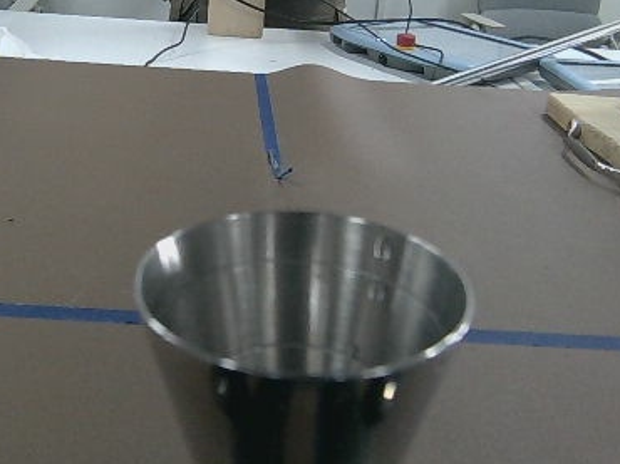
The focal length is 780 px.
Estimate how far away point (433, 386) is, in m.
0.189
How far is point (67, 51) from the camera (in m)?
1.149
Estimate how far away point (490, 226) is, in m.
0.440
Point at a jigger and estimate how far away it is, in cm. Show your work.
Location: (324, 406)
Edge pixels: (160, 366), (443, 366)
Size in pixels = 443 - 160 = 283 px
Actual size: about 6.8 cm
Distance = focal length * actual size / size in pixels = 780 * 6.8 / 283 = 18.7 cm
